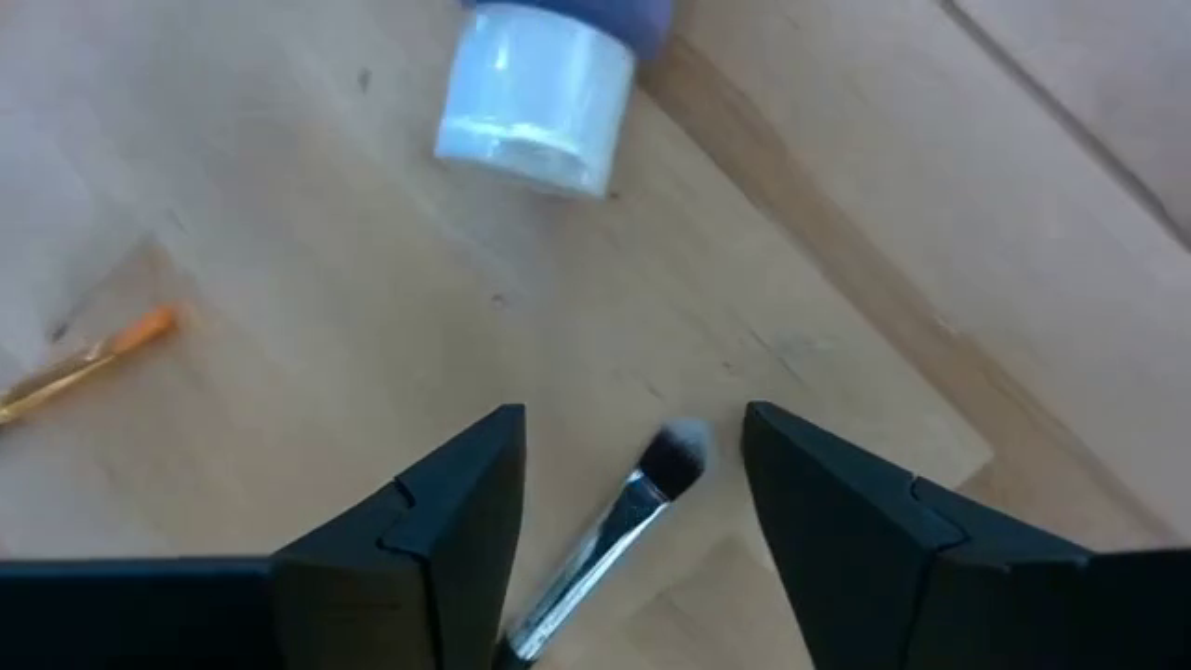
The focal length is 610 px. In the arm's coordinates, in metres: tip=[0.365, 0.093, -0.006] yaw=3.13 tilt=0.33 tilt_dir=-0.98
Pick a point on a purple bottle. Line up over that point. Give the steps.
Purple bottle: at (540, 93)
Where the gripper would land: (652, 427)
Offset right in the image ≈ -0.013 m
Offset up in the image ≈ 0.053 m
Image right, in the arm's axes = (cos(yaw), sin(yaw)) = (cos(3.13), sin(3.13)) = (-1.000, 0.012)
Image up, in the arm's axes = (-sin(yaw), cos(yaw)) = (-0.012, -1.000)
Move = offset right × image right + offset up × image up = -0.013 × (-1.000, 0.012) + 0.053 × (-0.012, -1.000) = (0.012, -0.053) m
Goal = tip + move = (0.365, 0.093) + (0.012, -0.053) = (0.377, 0.040) m
Length of the move = √(0.012² + (-0.053)²) = 0.054 m
Already lined up (within 0.02 m)? 0.054 ≥ 0.02, so no
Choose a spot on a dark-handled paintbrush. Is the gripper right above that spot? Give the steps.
Dark-handled paintbrush: at (624, 512)
Where the gripper would land: (652, 427)
Offset right in the image ≈ -0.005 m
Offset up in the image ≈ -0.017 m
Image right, in the arm's axes = (cos(yaw), sin(yaw)) = (cos(3.13), sin(3.13)) = (-1.000, 0.012)
Image up, in the arm's axes = (-sin(yaw), cos(yaw)) = (-0.012, -1.000)
Move = offset right × image right + offset up × image up = -0.005 × (-1.000, 0.012) + (-0.017) × (-0.012, -1.000) = (0.005, 0.017) m
Goal = tip + move = (0.365, 0.093) + (0.005, 0.017) = (0.370, 0.110) m
Length of the move = √(0.005² + 0.017²) = 0.018 m
Lined up (within 0.02 m)? 0.018 < 0.02, so yes
